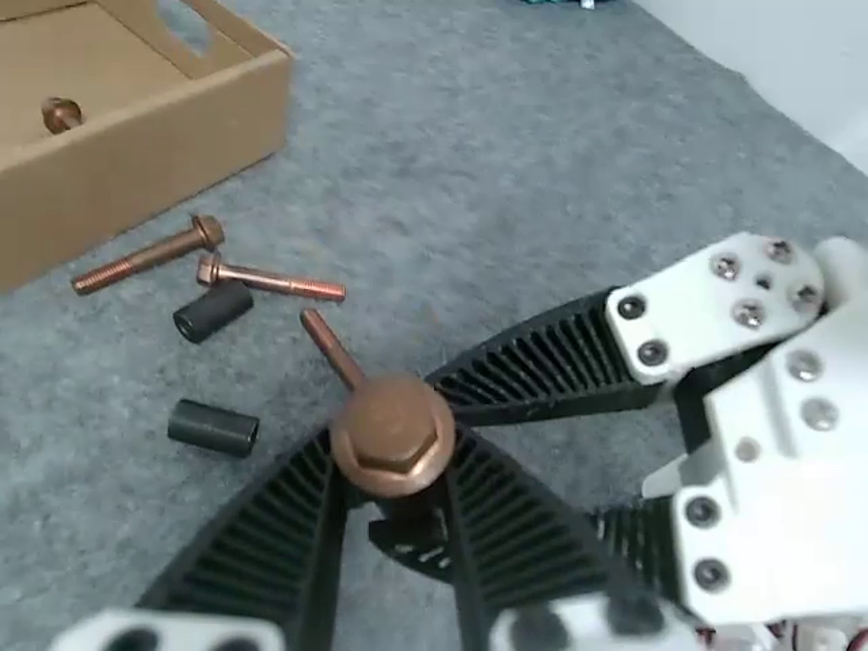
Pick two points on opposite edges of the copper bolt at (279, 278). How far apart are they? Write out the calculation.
True size ≈ 7.4 cm
Endpoints: (198, 268), (344, 286)
Apparent size = √((344 − 198)² + (286 − 268)²) = 147 px
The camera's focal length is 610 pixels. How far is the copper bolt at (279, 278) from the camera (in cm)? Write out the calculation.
Distance = focal length × true size ÷ apparent size = 610 × 7.4 ÷ 147 = 30.7 cm
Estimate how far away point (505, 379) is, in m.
0.14
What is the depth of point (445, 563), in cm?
13.1
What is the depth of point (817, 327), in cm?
11.6
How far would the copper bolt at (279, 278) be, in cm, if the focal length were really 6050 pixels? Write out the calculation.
Distance = focal length × true size ÷ apparent size = 6050 × 7.4 ÷ 147 = 304.6 cm
